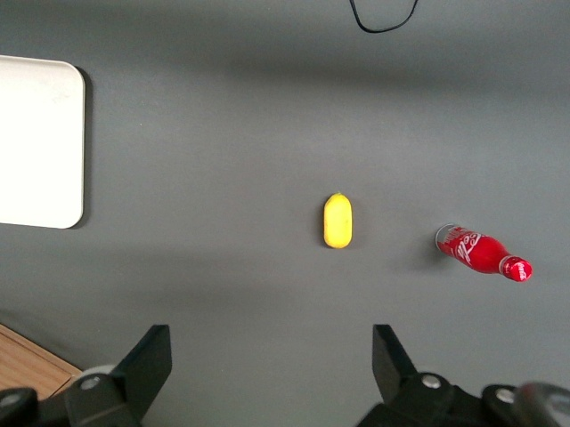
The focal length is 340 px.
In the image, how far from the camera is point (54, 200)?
557 mm

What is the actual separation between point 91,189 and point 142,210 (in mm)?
90

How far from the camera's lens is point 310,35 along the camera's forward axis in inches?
20.85

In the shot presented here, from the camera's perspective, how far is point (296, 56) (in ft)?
1.750

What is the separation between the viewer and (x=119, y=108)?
1.773 ft

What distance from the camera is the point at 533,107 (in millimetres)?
548

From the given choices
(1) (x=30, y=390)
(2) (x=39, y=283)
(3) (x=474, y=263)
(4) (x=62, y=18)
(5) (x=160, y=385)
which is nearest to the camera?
(1) (x=30, y=390)

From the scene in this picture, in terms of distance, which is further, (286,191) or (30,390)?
(286,191)

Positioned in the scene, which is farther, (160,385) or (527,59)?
(527,59)

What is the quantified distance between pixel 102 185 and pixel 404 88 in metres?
0.511

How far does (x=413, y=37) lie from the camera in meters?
0.532

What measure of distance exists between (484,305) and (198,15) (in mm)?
672

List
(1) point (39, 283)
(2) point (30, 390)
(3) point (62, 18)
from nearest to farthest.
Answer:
(2) point (30, 390)
(3) point (62, 18)
(1) point (39, 283)

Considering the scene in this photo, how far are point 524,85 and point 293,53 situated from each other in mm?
372

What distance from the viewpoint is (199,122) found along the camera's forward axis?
1.788 feet

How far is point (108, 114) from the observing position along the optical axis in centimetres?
54.1

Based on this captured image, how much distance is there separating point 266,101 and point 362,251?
0.289 m

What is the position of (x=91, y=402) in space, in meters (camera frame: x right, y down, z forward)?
(-0.050, 0.048, 0.086)

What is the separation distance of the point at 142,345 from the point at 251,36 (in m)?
0.520

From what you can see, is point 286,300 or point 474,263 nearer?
point 474,263

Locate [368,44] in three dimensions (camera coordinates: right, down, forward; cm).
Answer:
(12.4, -26.6, 53.3)

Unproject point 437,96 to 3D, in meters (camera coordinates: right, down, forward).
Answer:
(0.237, -0.188, 0.544)

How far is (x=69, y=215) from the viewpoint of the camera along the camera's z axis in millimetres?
561
